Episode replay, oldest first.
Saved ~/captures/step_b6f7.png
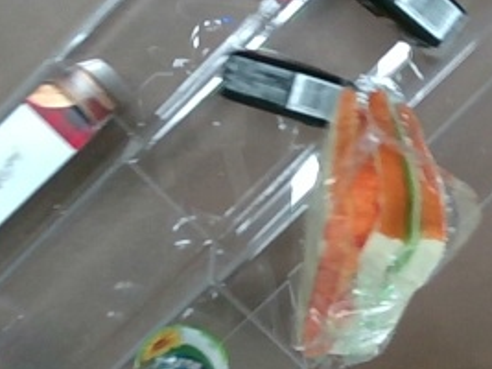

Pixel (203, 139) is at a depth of 531 mm.
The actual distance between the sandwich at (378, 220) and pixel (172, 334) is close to 154 mm.
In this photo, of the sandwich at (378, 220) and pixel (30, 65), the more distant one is pixel (30, 65).
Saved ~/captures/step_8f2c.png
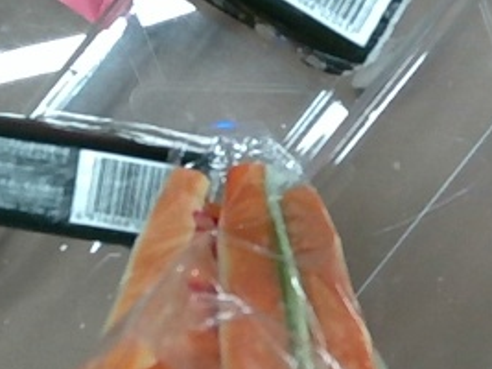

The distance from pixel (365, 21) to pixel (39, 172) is 96 mm.
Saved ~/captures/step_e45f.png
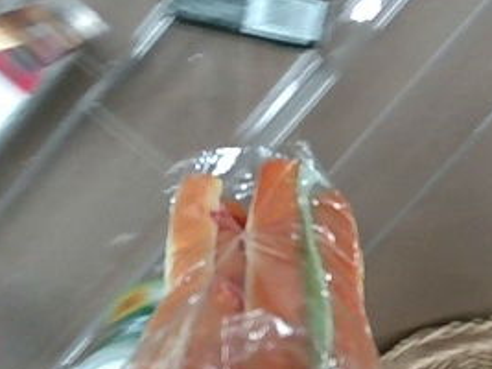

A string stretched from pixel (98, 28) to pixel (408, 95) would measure 213 mm.
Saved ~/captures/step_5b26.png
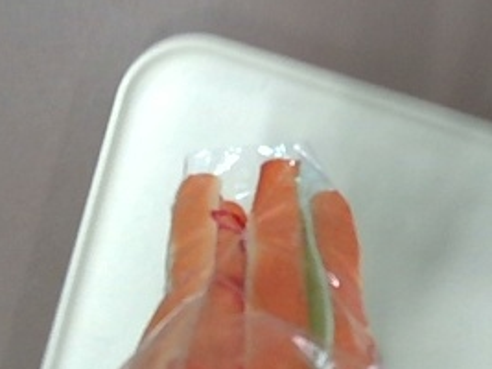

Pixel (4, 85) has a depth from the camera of 311 mm.
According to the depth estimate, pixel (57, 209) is 322 mm from the camera.
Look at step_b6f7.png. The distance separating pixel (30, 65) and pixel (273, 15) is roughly 177 mm.
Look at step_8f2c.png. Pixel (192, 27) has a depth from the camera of 327 mm.
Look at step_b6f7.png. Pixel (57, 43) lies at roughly 517 mm from the camera.
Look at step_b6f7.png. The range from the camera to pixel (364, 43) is 515 mm.
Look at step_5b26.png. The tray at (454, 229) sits 320 mm from the camera.
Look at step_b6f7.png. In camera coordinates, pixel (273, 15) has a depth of 512 mm.
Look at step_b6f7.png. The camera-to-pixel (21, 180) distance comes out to 425 mm.
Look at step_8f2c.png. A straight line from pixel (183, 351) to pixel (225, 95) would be 228 mm long.
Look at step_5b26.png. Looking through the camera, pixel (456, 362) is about 334 mm away.
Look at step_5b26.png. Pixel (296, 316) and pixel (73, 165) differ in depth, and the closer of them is pixel (296, 316).
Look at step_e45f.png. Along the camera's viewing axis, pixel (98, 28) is 479 mm out.
